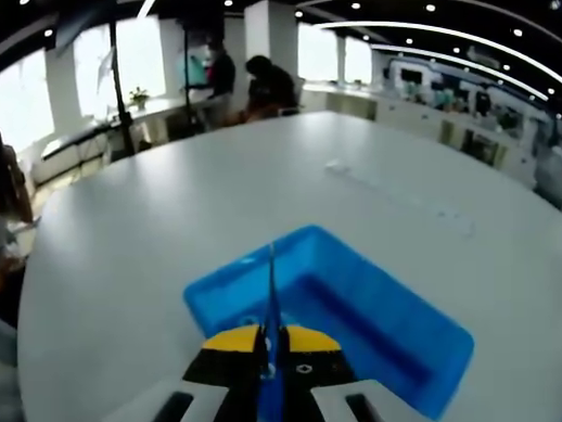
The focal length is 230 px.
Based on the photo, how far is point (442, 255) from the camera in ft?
0.785

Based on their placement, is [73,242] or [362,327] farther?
[73,242]

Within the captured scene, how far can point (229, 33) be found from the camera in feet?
10.392

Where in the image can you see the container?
(377, 327)

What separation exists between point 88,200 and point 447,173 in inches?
32.55

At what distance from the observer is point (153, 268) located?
22.6cm

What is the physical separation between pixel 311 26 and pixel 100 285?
16.967ft

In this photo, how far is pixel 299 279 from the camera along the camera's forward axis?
211 mm

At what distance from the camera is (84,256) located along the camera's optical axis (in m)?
0.229

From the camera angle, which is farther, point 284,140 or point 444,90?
point 444,90

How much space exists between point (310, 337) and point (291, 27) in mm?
4129

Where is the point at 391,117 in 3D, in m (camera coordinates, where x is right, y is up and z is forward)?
(1.185, 0.994, 2.126)

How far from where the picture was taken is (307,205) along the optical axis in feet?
1.094

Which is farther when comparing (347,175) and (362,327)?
(347,175)

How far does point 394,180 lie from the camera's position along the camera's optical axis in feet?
1.340

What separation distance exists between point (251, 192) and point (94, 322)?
289 mm

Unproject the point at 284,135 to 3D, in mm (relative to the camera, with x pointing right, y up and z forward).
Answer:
(12, 222, 651)

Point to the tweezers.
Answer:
(270,281)

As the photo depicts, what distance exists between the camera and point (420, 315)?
129 millimetres
